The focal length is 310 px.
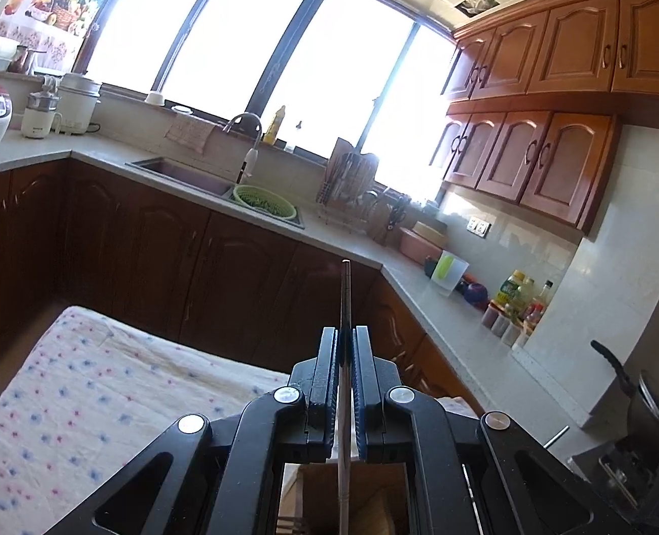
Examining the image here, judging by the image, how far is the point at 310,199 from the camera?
5.543 ft

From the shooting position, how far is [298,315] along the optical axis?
1.340m

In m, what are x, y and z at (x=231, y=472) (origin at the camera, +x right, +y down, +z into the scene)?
(-0.019, 0.040, 0.049)

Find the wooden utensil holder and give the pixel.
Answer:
(382, 531)

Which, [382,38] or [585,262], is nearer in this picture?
[585,262]

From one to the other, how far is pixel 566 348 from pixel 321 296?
0.966m

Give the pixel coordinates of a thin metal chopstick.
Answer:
[345,294]

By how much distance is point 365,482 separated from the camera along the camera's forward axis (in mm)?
204

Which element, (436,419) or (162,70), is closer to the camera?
(436,419)

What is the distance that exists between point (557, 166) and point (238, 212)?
1.201 m

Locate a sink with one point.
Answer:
(180,173)

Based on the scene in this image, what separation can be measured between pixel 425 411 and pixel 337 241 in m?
1.278

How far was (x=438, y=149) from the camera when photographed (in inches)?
66.27

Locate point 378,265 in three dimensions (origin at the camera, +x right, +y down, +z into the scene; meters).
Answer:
(0.203, -0.008, 1.294)

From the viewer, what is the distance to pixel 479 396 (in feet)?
1.975

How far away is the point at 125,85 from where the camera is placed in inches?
55.60

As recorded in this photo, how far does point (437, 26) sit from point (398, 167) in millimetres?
1065

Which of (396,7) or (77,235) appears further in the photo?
(396,7)

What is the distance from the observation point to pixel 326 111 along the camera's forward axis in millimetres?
1721

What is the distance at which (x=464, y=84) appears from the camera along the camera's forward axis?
134.7 cm
